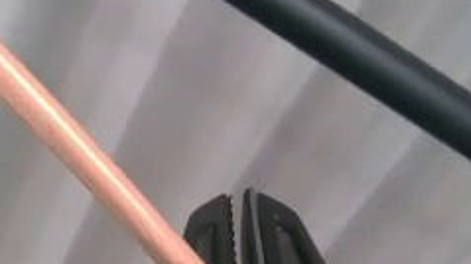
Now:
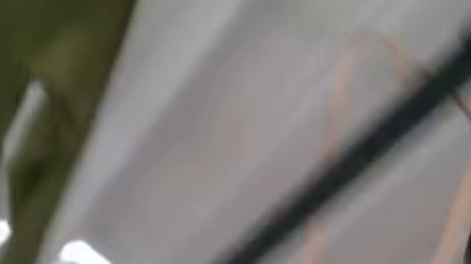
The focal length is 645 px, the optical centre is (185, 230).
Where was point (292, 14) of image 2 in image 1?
[410, 219]
